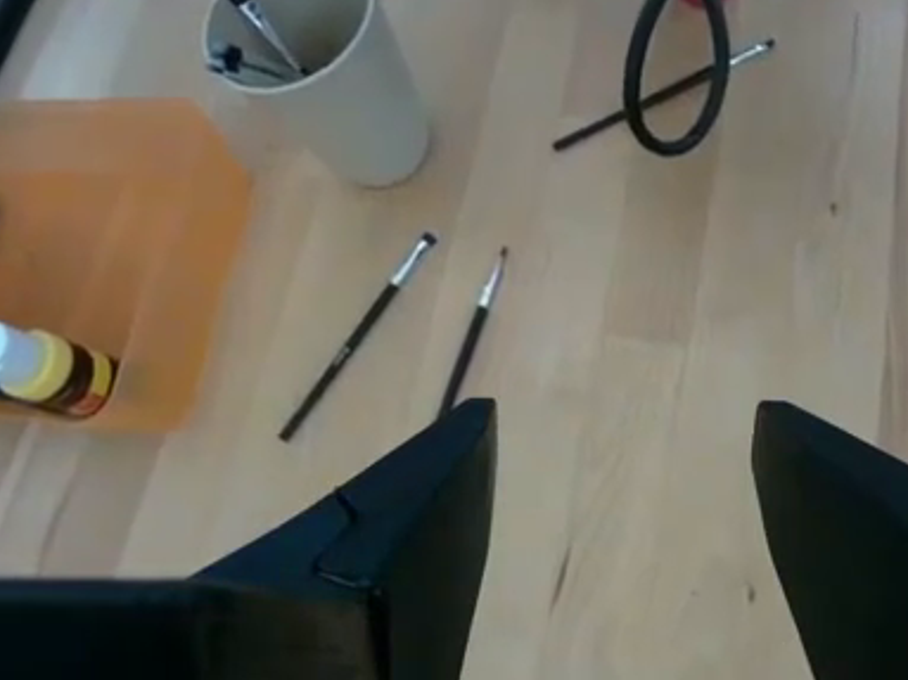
Along the gripper's pointing direction, the cup @ x=347, y=105 lies ahead of the fingertips by 28.4 cm.
In its own frame, the gripper should go toward the cup @ x=347, y=105 by 11.1 cm to the left and 1.7 cm up.
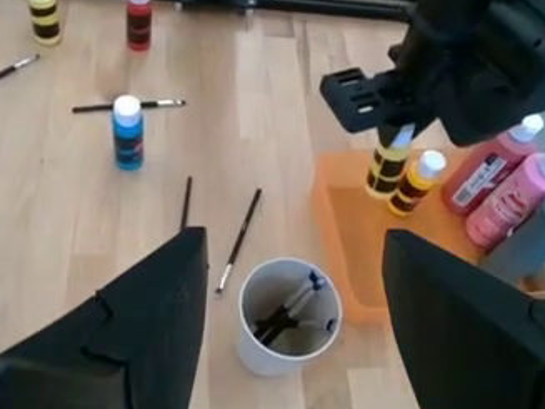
Along the gripper's pointing direction, the cup @ x=277, y=277 lies ahead of the fingertips by 31.5 cm.
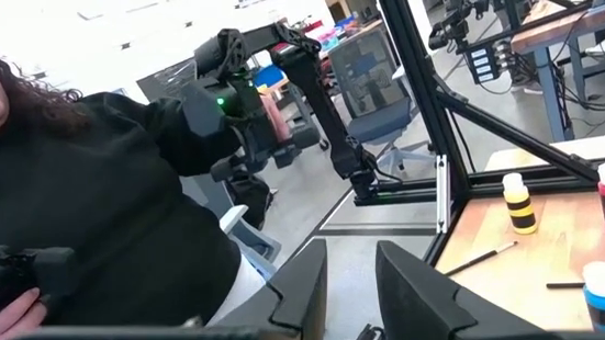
Along the gripper's pointing direction, the blue paint bottle @ x=604, y=290 lies ahead of the fingertips by 19.0 cm.
